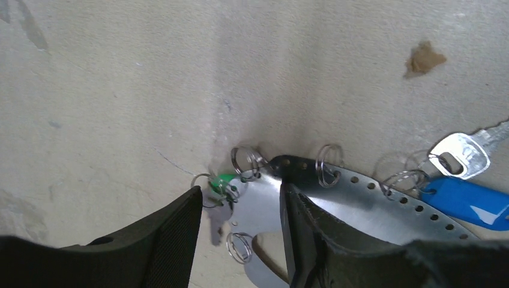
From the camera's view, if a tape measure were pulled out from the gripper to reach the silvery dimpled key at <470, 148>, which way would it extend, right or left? right
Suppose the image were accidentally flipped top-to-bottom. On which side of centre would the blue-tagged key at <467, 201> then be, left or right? right
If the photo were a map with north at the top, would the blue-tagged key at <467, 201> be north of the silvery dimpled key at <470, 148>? no
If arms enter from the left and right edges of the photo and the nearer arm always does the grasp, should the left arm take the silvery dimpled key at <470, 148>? no
